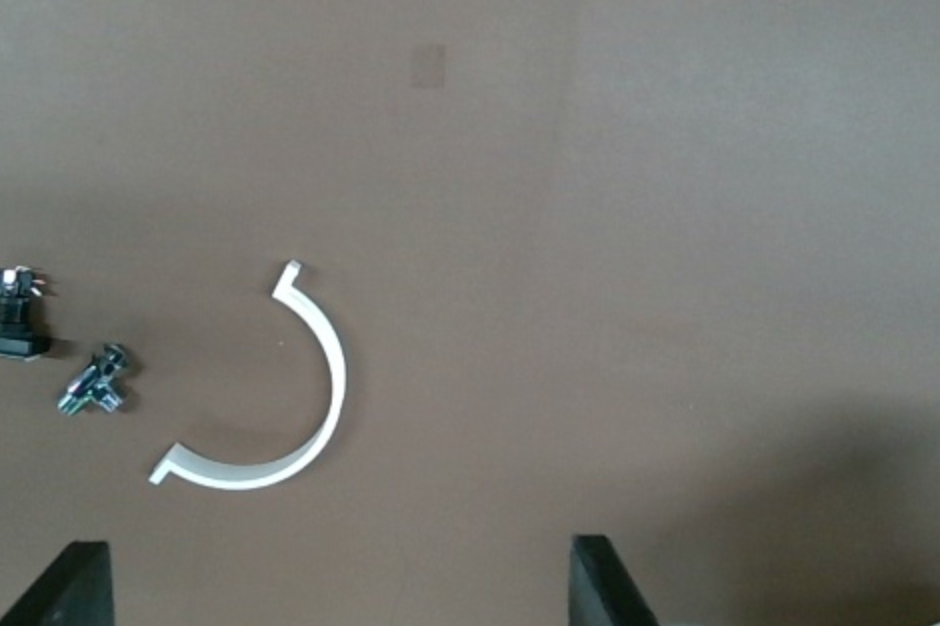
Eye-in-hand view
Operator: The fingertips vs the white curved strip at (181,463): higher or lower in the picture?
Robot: lower
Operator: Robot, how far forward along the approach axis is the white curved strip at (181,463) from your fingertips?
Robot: 40.0 cm
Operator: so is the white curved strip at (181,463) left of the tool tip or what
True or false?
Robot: true
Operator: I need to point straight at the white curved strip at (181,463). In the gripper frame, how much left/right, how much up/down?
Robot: left 14.9 cm; down 12.2 cm
